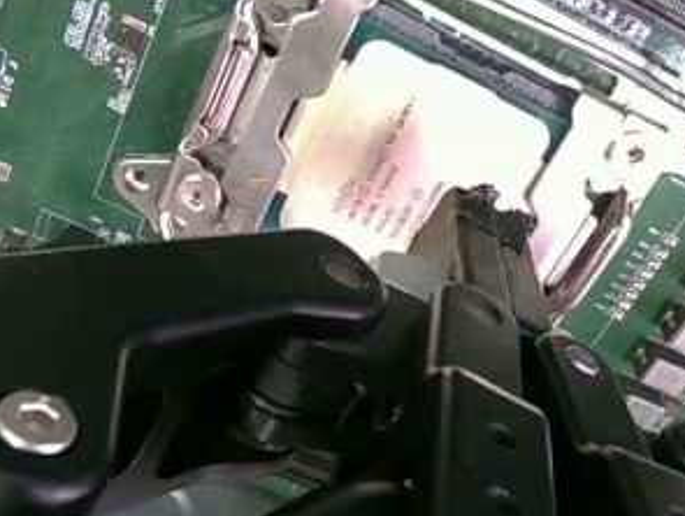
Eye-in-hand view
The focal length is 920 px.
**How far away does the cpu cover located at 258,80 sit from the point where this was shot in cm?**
Close to 16.8 centimetres.

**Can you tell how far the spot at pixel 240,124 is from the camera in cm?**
Around 17.2 centimetres.

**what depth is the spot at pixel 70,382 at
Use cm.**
About 7.8 centimetres.

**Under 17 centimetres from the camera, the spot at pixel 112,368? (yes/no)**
Yes.

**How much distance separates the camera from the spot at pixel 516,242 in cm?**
15.4 centimetres from the camera.

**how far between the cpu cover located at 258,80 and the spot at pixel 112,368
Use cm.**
9.6 centimetres or so.

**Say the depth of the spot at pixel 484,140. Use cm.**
It's 16.6 centimetres away.

